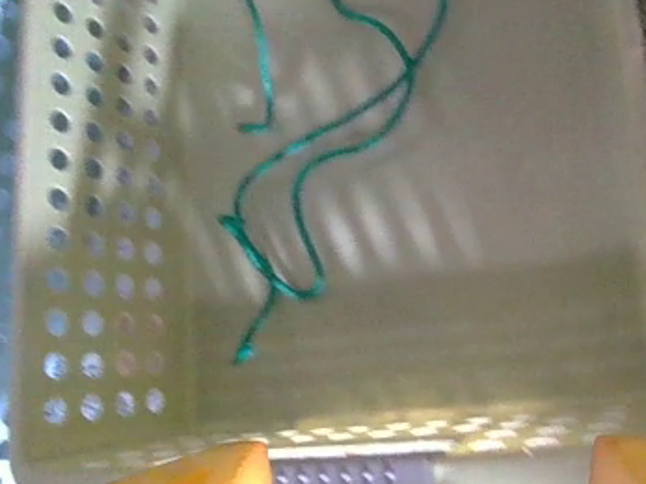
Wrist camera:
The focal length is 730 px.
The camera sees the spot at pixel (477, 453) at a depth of 7 inches.
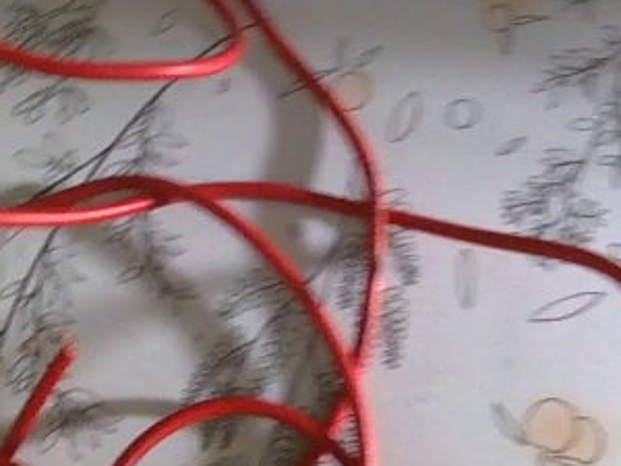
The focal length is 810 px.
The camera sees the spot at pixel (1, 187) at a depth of 6 inches.
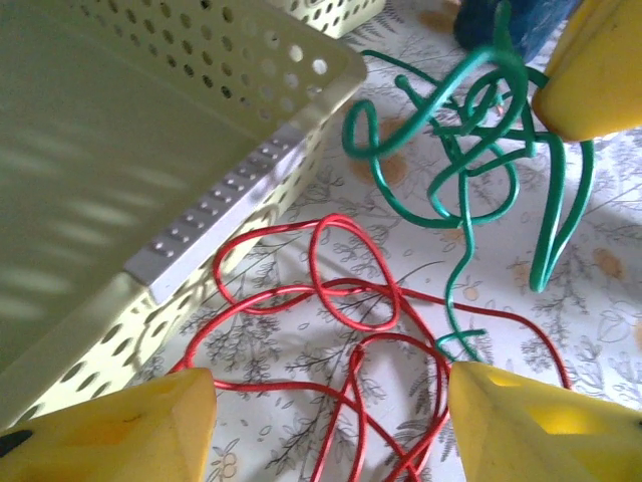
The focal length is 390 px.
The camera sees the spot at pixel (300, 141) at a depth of 6 inches.
